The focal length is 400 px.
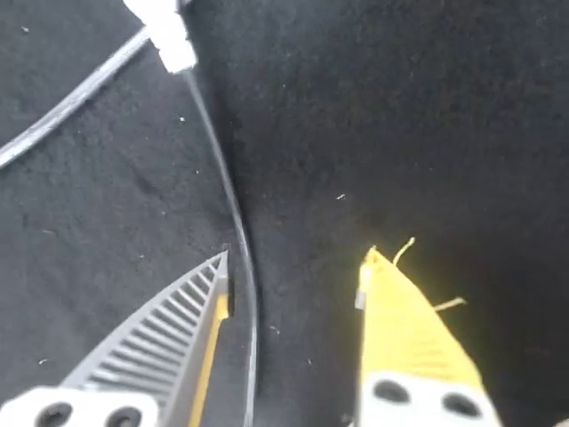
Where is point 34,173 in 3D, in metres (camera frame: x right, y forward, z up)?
(-0.091, 0.154, 0.013)

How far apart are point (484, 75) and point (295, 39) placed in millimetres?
64

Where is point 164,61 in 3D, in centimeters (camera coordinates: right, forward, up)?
(-3.9, 14.2, 5.1)

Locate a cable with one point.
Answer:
(234, 214)

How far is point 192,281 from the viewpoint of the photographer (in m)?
0.112

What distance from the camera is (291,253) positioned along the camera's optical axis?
0.501 feet

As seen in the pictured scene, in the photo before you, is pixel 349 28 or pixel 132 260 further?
pixel 132 260

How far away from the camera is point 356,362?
0.159 m

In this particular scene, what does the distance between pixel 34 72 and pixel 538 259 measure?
0.193 metres

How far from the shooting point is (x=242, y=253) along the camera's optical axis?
6.07 inches

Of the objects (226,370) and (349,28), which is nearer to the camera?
(349,28)

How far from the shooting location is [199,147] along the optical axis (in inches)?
5.79

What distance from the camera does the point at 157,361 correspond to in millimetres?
85

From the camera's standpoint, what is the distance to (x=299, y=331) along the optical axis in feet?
0.520

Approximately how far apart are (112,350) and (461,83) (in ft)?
0.428

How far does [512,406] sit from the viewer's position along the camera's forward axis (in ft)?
0.515
